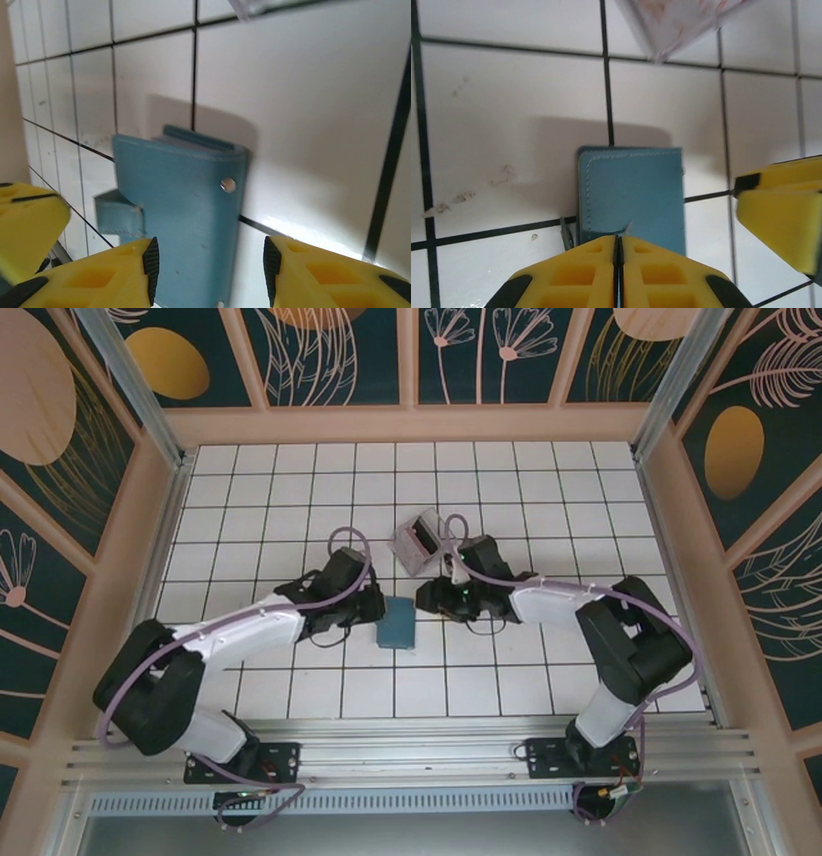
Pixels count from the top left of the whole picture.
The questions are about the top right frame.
Operator: Teleop check — nudging the hand 7 centimeters forward, would it still be short of the card holder at <633, 193>?
Robot: no
